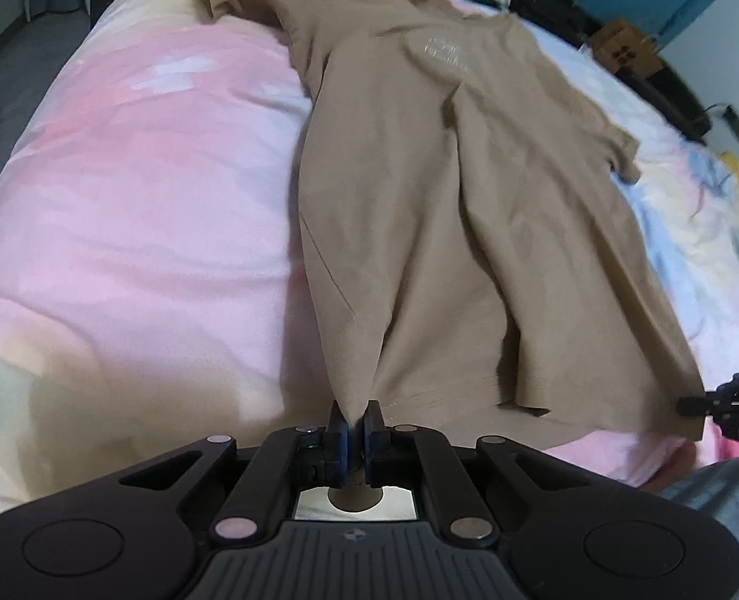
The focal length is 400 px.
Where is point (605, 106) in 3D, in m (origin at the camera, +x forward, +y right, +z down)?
(0.649, 0.483, -0.401)

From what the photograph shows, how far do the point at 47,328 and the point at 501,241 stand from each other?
0.297 m

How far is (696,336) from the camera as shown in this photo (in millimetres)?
447

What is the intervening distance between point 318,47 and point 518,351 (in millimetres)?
323

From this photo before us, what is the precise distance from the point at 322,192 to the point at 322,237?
0.038 metres

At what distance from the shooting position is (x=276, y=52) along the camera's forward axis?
323 mm

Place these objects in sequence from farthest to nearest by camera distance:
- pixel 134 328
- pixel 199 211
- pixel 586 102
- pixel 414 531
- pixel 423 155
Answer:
pixel 586 102, pixel 423 155, pixel 199 211, pixel 134 328, pixel 414 531

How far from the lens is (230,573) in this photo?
48 millimetres

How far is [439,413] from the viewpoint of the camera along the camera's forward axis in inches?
8.74

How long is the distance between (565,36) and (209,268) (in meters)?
1.551

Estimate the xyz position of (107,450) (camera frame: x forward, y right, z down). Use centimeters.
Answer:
(16.0, -13.1, 7.4)

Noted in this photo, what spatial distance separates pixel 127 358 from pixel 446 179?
9.50 inches

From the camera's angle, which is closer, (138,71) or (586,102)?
(138,71)

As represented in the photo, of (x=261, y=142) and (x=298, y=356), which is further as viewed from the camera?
(x=261, y=142)

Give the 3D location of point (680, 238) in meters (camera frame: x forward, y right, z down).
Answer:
(0.567, 0.569, -0.119)

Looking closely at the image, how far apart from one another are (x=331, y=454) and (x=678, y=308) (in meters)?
0.559

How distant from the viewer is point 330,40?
0.341 m

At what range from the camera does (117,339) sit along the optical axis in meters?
0.181

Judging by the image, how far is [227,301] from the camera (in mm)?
216

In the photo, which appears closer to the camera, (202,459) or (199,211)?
(202,459)

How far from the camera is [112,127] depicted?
0.740ft

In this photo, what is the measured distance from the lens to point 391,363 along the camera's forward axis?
0.217 meters

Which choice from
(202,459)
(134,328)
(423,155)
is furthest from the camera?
(423,155)
